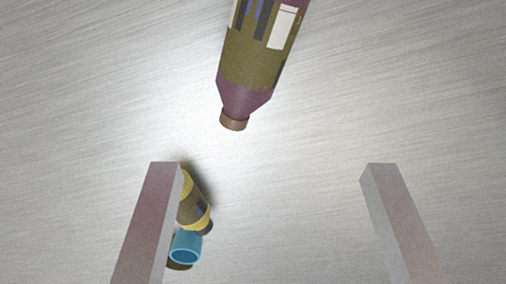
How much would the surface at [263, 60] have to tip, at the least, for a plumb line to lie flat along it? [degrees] 77°
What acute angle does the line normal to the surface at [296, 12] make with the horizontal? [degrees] 50°
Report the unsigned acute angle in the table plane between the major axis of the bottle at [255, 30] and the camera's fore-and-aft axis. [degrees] 15°
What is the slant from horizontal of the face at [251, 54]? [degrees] 8°
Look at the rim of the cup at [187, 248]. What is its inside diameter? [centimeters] 4.0 cm
